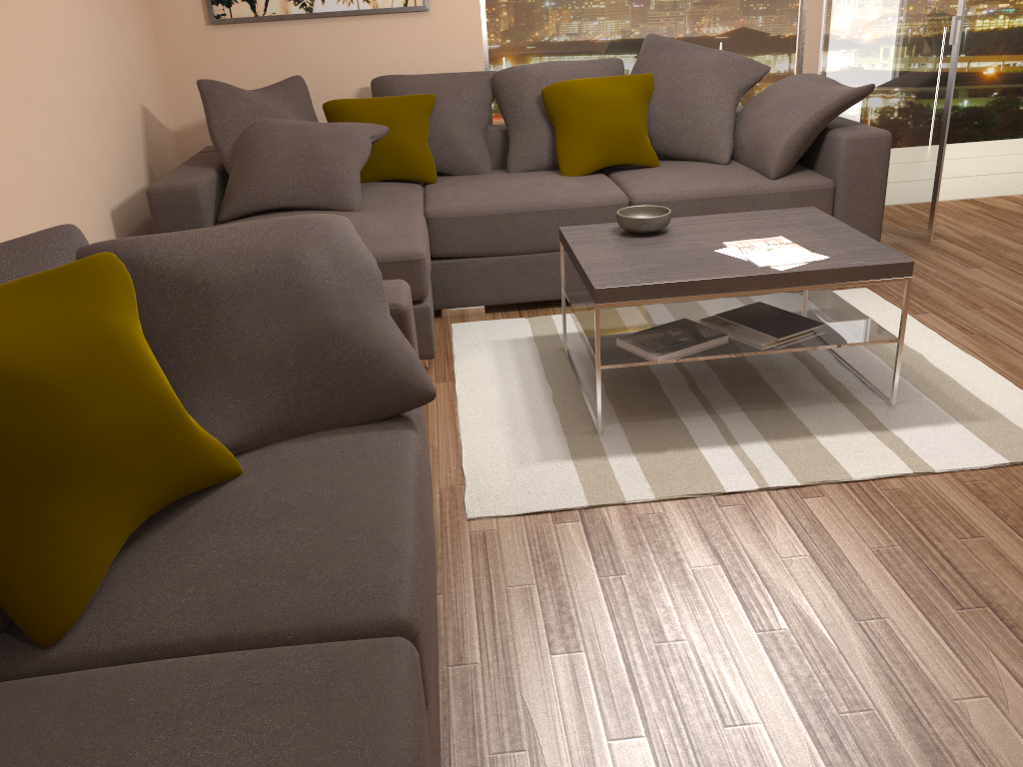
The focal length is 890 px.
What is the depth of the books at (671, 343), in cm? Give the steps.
Edges: (616, 343), (727, 336)
True span ≈ 41.3 cm
Apparent span = √((727 - 616)² + (343 - 336)²) = 111 px
Depth = focal length × true span / apparent span = 890 × 41.3 / 111 = 331.1 cm
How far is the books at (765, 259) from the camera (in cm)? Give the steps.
Edges: (716, 250), (827, 257)
True span ≈ 40.5 cm
Apparent span = √((827 - 716)² + (257 - 250)²) = 111 px
Depth = focal length × true span / apparent span = 890 × 40.5 / 111 = 324.7 cm
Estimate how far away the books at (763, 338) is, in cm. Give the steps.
Edges: (700, 321), (811, 334)
True span ≈ 42.3 cm
Apparent span = √((811 - 700)² + (334 - 321)²) = 112 px
Depth = focal length × true span / apparent span = 890 × 42.3 / 112 = 336.1 cm
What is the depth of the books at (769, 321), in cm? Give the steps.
Edges: (716, 315), (822, 324)
True span ≈ 40.6 cm
Apparent span = √((822 - 716)² + (324 - 315)²) = 106 px
Depth = focal length × true span / apparent span = 890 × 40.6 / 106 = 340.9 cm
